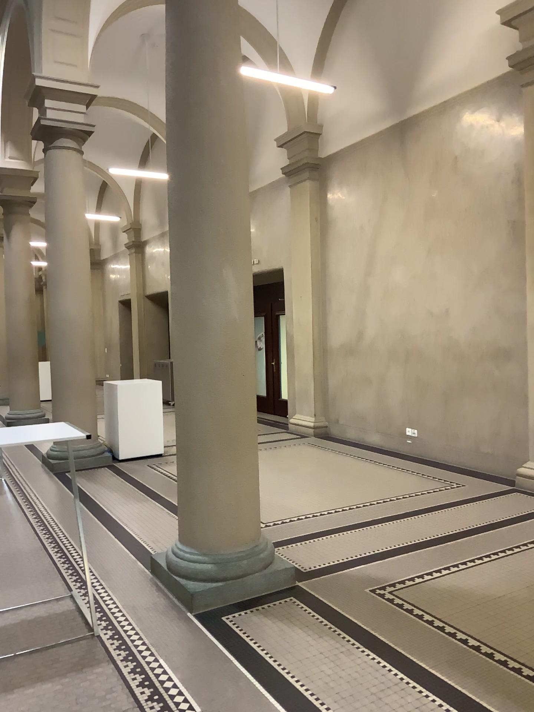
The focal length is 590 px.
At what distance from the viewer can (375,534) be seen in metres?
4.58

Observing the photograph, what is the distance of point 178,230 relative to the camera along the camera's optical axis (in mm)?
3627

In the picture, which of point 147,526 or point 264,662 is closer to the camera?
point 264,662

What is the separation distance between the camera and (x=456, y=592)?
355 centimetres

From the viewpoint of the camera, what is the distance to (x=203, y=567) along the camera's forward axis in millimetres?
3580

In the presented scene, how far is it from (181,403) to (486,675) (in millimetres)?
2151

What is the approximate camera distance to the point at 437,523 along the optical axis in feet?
15.8

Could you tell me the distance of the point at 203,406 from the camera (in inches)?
144

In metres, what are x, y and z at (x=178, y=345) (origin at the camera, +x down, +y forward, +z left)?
(-0.02, 3.65, 0.54)

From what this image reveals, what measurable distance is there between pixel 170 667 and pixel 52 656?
2.07 feet

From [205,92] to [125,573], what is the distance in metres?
3.16

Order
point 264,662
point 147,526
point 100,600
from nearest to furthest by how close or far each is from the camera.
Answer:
point 264,662 → point 100,600 → point 147,526

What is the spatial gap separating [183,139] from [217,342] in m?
1.24

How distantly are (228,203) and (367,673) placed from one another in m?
2.66

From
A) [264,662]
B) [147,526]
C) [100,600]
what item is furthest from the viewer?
[147,526]

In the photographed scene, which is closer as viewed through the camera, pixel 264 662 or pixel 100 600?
pixel 264 662

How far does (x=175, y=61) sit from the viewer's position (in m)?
3.57

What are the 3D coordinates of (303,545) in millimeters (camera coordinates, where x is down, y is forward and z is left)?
(1446, 4355, -274)

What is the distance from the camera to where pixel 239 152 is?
371cm

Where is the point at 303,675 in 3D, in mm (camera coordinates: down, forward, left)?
(1504, 2723, -171)

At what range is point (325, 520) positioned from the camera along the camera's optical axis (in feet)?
16.1

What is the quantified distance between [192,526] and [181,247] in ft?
5.66
